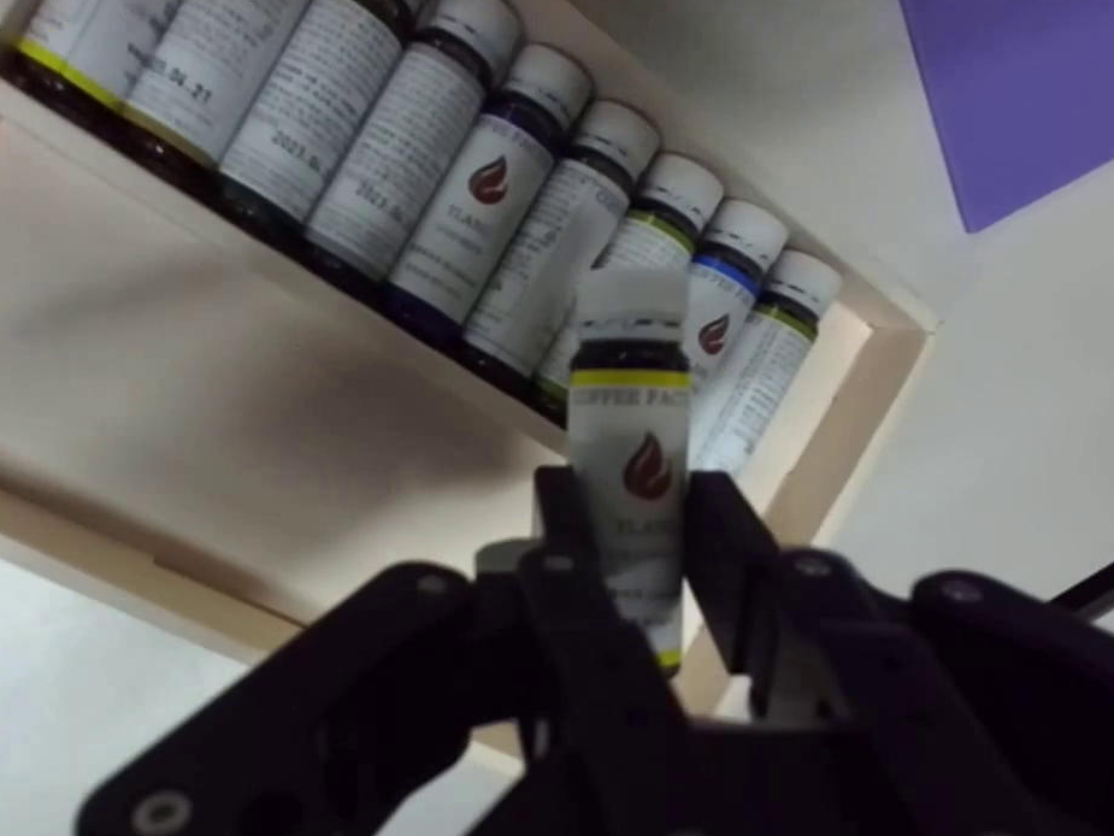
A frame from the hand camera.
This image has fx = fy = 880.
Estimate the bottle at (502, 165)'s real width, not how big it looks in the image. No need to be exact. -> Edge to edge, the bottle at (502, 165) spans 2 cm.
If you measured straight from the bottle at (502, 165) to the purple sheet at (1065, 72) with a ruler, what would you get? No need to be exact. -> The distance of the bottle at (502, 165) from the purple sheet at (1065, 72) is about 21 cm.
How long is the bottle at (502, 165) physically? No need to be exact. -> Based on the photo, the length of the bottle at (502, 165) is estimated at 8 cm.
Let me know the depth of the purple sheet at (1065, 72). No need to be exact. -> The purple sheet at (1065, 72) has a depth from the camera of 30 cm.
